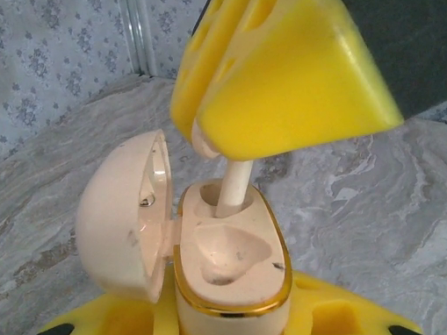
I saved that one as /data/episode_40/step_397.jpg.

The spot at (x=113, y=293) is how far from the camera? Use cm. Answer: approximately 6.2 centimetres
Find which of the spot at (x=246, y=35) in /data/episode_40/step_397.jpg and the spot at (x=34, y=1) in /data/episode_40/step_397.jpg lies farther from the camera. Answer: the spot at (x=34, y=1) in /data/episode_40/step_397.jpg
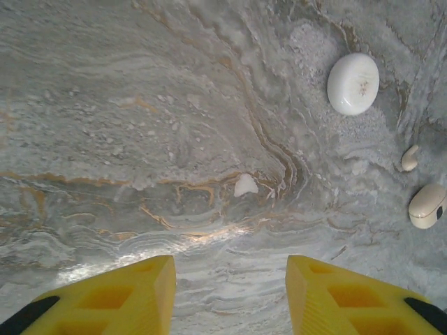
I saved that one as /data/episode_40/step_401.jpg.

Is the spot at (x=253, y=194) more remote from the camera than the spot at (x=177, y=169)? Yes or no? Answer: yes
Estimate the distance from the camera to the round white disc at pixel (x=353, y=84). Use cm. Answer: approximately 21.5 centimetres
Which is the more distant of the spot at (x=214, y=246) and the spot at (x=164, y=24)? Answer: the spot at (x=214, y=246)
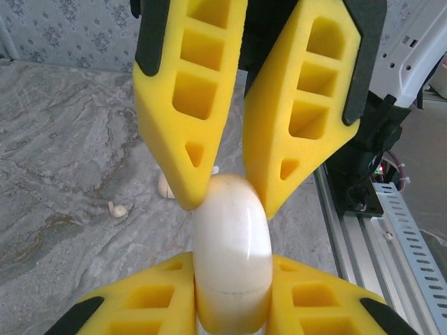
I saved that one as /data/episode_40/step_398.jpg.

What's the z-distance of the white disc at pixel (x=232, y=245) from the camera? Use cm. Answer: approximately 6.6 centimetres
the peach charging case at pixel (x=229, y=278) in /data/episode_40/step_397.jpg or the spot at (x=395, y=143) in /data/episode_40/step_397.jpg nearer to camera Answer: the peach charging case at pixel (x=229, y=278) in /data/episode_40/step_397.jpg
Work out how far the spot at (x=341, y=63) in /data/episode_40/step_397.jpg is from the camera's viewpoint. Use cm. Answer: approximately 5.6 centimetres
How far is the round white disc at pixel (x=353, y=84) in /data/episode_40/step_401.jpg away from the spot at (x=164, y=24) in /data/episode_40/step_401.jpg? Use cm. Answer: approximately 14.9 centimetres
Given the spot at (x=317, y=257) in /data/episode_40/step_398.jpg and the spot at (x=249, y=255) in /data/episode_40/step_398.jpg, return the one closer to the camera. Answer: the spot at (x=249, y=255) in /data/episode_40/step_398.jpg
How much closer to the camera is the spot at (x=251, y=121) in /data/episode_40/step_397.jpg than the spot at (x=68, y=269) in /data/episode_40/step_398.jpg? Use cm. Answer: 24.3 centimetres
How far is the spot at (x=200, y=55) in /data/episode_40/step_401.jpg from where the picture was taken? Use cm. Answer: approximately 17.4 centimetres
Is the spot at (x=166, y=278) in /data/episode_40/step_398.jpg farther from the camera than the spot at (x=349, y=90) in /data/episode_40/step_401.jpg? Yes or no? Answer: no
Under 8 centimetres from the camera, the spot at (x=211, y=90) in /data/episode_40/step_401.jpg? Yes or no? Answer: no
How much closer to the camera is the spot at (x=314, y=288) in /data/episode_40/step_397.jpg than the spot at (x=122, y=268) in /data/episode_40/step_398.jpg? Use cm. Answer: 23.9 centimetres
